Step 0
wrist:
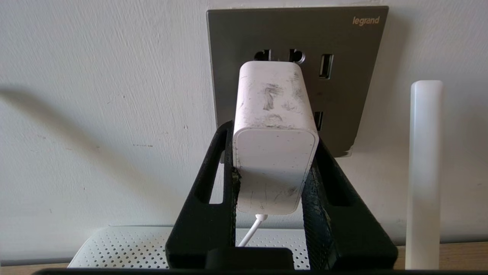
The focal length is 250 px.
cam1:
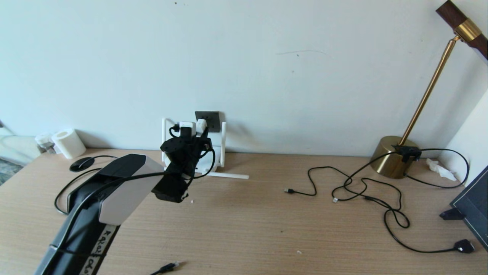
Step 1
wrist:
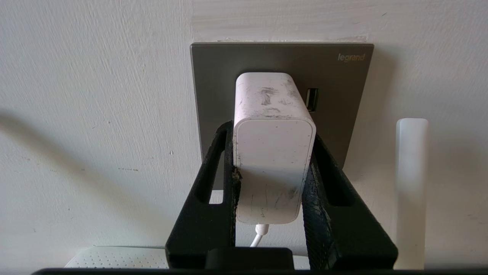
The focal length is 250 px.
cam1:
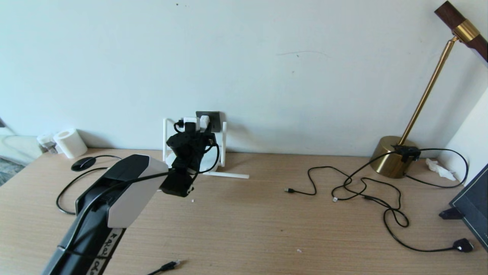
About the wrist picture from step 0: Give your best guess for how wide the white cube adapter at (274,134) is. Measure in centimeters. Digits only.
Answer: 3.0
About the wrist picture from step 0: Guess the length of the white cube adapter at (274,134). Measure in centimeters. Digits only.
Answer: 7.0
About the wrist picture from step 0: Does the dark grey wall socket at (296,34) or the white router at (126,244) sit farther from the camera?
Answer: white router
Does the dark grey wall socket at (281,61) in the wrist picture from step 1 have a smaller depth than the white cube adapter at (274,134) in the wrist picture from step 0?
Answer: nope
